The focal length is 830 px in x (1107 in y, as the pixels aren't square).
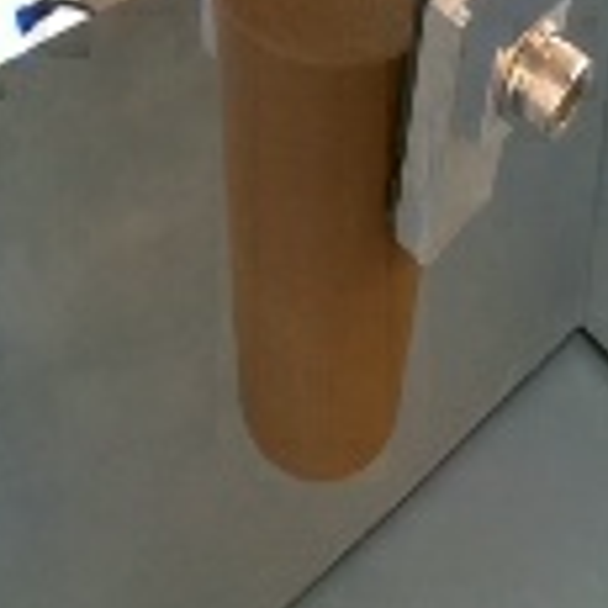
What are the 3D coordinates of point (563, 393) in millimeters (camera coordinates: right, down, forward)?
(137, 35, 441)

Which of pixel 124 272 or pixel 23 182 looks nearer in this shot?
pixel 23 182

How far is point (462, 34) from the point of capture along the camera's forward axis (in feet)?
0.343

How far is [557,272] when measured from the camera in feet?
1.448

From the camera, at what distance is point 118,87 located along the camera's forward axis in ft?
1.067

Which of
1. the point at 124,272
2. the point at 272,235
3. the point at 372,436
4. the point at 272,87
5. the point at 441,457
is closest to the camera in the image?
the point at 272,87

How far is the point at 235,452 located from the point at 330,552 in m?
0.063

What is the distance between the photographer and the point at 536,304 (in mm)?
435

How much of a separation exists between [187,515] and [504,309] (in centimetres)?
18.1

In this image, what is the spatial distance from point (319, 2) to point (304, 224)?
0.094 ft

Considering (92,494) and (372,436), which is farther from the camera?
(92,494)

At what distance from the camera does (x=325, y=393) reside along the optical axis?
170 millimetres

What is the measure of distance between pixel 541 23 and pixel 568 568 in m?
0.318

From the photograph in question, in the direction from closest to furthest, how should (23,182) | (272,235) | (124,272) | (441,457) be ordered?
1. (272,235)
2. (23,182)
3. (124,272)
4. (441,457)

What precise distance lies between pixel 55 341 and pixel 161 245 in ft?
0.167

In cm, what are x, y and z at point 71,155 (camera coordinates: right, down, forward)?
(-9.0, -4.3, 31.7)

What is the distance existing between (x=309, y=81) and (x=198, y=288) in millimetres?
234

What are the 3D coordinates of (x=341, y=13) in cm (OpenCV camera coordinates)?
(0.5, -3.2, 12.0)

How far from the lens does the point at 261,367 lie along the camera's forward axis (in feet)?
0.568

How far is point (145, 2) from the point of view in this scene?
32.8 centimetres

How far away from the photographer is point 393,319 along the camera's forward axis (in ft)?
0.532

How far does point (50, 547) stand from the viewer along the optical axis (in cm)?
32.0

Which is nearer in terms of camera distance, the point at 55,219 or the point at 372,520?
the point at 55,219
